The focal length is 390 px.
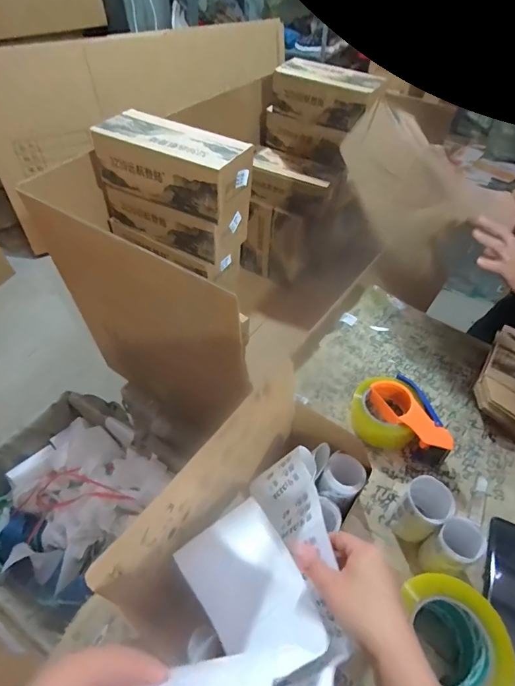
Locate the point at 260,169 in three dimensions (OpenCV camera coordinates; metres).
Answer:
(0.009, -0.564, 1.250)

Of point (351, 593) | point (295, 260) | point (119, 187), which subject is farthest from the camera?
point (295, 260)

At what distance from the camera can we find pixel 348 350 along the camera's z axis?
80.4 cm

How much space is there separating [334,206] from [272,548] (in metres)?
1.17

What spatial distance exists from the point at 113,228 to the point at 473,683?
42.52 inches

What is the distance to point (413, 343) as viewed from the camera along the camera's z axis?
2.738 feet

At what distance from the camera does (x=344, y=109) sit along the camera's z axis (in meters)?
1.13

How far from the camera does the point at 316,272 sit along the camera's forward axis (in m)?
1.49

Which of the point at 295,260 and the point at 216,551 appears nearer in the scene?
the point at 216,551

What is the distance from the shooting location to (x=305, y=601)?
36.6cm

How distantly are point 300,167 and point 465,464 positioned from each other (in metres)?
1.06

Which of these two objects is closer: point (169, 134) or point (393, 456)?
point (393, 456)

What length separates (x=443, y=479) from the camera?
61.2 centimetres

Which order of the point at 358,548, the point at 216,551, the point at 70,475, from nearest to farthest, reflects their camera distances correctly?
the point at 358,548 → the point at 216,551 → the point at 70,475

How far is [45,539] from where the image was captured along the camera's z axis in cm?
91.0

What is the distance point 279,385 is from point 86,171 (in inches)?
31.50

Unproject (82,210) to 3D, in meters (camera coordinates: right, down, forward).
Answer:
(-0.458, -0.348, 1.010)

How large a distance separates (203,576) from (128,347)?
701 millimetres

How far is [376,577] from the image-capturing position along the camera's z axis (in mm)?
327

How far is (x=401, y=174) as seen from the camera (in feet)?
2.52

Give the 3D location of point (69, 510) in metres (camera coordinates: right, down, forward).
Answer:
(-0.447, 0.398, 0.919)

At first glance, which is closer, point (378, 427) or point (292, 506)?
point (292, 506)

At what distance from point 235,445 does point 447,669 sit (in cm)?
38.0
